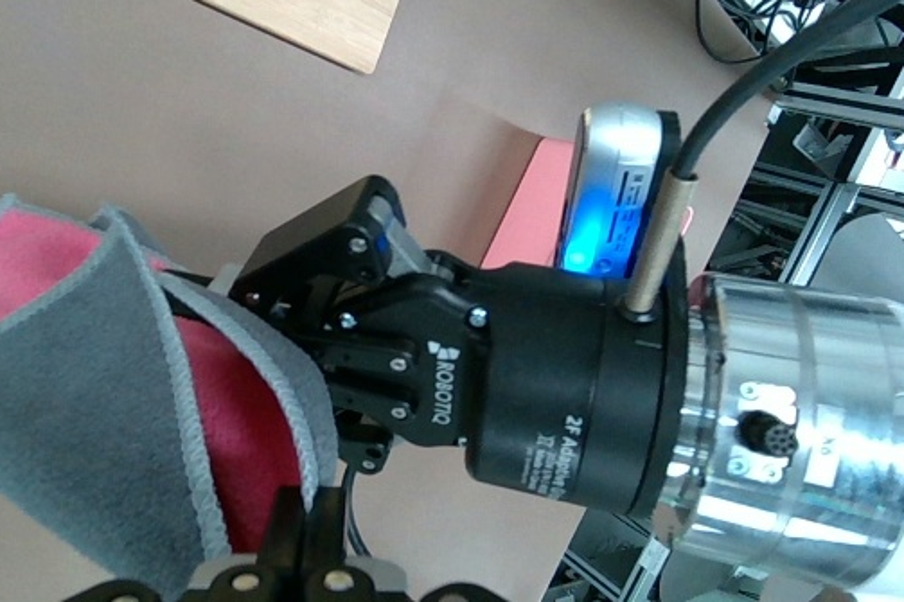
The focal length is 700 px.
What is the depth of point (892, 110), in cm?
115.2
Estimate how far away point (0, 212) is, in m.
0.250
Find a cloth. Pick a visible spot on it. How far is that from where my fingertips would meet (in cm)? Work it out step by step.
Where the fingertips would meet: pixel (308, 528), depth ≈ 16.4 cm
Cloth: pixel (112, 401), depth ≈ 18.1 cm
Forward = object depth − fingertip depth = 18.1 − 16.4 = 1.7 cm
Right of the fingertips ≈ -5.2 cm
Down from the fingertips ≈ -2.7 cm
Straight-line distance = √(forward² + right² + down²) = √(1.7² + (-5.2)² + (-2.7)²) = 6.1 cm
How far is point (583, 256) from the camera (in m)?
0.246
